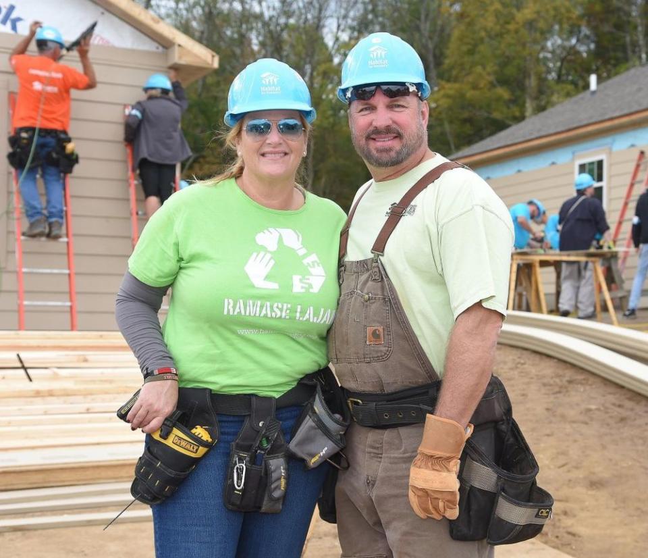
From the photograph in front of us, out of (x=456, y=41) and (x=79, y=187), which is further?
(x=456, y=41)

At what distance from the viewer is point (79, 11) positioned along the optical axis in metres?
8.62

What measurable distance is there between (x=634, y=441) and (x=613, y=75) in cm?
3145

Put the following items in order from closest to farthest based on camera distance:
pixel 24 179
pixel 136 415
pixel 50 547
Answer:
1. pixel 136 415
2. pixel 50 547
3. pixel 24 179

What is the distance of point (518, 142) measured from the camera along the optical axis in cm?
1703

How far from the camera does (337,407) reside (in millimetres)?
2680

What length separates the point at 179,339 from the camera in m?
2.50

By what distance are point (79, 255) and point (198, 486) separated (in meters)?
6.99

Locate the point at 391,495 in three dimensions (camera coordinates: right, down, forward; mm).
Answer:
(222, 716, 2473)

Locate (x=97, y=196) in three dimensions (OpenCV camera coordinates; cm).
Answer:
(-273, -99, 899)

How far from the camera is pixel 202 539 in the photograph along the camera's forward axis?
2.37 meters

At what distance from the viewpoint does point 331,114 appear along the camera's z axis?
106ft

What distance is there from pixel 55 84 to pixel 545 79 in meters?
29.4

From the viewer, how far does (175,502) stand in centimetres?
243

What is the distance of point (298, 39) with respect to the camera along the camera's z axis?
31406mm

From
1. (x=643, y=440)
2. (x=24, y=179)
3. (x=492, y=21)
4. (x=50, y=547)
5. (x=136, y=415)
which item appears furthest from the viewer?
(x=492, y=21)

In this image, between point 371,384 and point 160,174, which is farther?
point 160,174

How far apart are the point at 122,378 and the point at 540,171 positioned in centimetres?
1313

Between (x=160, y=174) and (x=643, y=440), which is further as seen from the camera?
(x=160, y=174)

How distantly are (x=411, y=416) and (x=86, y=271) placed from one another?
7184 mm

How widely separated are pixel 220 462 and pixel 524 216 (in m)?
10.4

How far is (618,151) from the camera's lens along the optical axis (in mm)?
14547

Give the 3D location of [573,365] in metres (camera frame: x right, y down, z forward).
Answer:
(2.46, 0.85, 7.36)
